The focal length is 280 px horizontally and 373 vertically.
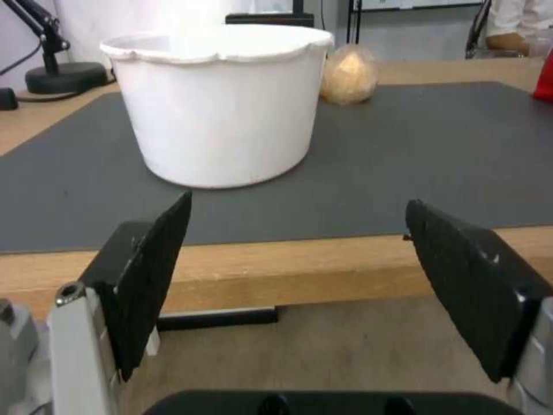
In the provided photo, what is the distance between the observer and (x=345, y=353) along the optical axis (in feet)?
3.403

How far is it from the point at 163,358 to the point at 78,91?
75.8 centimetres

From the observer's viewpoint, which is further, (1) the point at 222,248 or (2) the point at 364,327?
(2) the point at 364,327

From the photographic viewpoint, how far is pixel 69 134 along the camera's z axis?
1.256 feet

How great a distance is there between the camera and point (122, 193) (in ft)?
0.890

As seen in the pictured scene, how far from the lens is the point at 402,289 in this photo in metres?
0.220

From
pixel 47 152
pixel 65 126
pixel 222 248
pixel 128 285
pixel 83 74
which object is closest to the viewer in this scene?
pixel 128 285

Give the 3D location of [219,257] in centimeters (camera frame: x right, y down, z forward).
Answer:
(-4.3, 2.8, 21.3)

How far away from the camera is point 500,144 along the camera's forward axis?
0.355 metres

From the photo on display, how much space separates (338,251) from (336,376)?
884mm

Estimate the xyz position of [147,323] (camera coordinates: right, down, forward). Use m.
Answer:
(-0.043, 0.029, 0.093)

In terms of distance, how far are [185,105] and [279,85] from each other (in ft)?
0.258

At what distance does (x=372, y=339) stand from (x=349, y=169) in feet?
3.031

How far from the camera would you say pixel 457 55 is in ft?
9.561

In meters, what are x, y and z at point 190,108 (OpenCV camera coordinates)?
(-0.070, -0.062, 0.230)

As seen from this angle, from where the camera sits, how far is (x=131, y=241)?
9.1 cm

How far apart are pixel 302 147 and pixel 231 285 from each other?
0.484ft

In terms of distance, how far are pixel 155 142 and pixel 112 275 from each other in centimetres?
19.9

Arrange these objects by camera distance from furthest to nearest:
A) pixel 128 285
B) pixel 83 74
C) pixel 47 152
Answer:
pixel 83 74
pixel 47 152
pixel 128 285

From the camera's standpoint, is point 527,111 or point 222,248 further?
point 527,111

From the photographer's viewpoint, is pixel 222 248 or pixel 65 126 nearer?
pixel 222 248

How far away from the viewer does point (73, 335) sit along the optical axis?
66 millimetres

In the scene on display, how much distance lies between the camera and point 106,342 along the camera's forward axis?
2.97 inches
